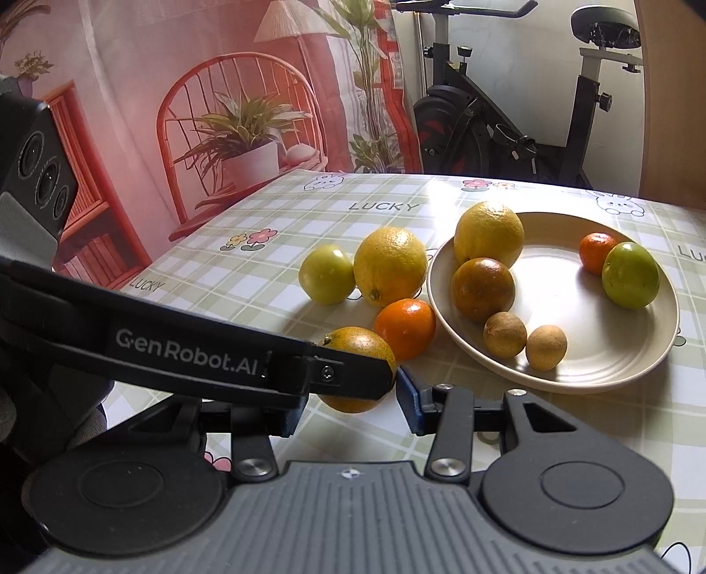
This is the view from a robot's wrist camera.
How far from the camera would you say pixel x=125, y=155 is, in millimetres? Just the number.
521
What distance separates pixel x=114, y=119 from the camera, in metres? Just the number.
0.473
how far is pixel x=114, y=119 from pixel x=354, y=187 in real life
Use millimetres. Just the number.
523
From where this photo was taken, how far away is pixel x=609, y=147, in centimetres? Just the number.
85.0
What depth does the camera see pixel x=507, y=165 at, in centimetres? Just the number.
99.8
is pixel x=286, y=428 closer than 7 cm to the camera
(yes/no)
No
